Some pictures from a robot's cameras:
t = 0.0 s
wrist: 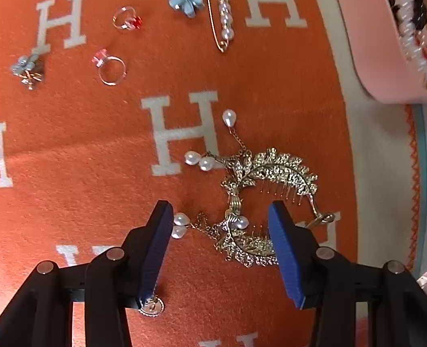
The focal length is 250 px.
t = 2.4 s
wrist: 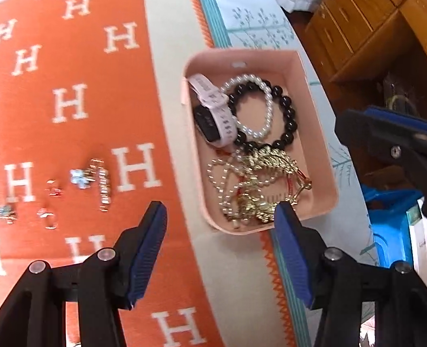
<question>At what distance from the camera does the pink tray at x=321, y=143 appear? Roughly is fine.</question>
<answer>Roughly 10 inches</answer>
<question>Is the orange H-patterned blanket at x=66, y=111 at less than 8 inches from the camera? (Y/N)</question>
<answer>N</answer>
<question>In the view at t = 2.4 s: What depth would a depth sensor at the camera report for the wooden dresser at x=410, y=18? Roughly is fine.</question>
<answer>Roughly 23 inches</answer>
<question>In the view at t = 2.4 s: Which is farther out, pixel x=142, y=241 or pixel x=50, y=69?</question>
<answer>Pixel x=50, y=69</answer>
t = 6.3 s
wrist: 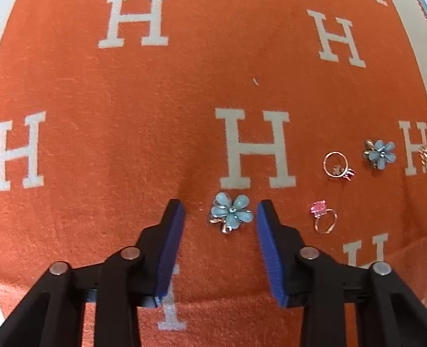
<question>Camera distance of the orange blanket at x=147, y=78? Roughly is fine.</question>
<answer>Roughly 5 inches</answer>
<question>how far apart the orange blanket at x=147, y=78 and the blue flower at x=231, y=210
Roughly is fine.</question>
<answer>Roughly 4 inches</answer>
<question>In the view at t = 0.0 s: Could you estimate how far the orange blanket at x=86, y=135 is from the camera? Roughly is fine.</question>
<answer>Roughly 5 inches</answer>
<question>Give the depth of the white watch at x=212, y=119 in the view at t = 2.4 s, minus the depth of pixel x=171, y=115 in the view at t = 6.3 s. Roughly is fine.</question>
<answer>4 inches</answer>
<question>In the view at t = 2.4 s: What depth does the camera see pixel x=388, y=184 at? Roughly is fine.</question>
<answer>Roughly 39 inches</answer>
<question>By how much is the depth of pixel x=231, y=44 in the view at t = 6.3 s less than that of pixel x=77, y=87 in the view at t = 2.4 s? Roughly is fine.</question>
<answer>5 inches</answer>
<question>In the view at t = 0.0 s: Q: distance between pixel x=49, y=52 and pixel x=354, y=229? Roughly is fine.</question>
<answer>Roughly 11 inches</answer>
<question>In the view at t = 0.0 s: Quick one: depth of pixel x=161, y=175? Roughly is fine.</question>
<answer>Roughly 6 inches</answer>
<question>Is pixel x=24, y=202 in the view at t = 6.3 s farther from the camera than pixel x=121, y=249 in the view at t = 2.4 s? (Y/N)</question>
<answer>Y</answer>
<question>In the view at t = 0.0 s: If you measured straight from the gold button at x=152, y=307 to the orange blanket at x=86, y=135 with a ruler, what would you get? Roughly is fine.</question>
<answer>Roughly 5 inches</answer>
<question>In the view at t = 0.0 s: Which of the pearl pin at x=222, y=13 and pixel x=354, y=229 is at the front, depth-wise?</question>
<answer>The pearl pin at x=222, y=13</answer>
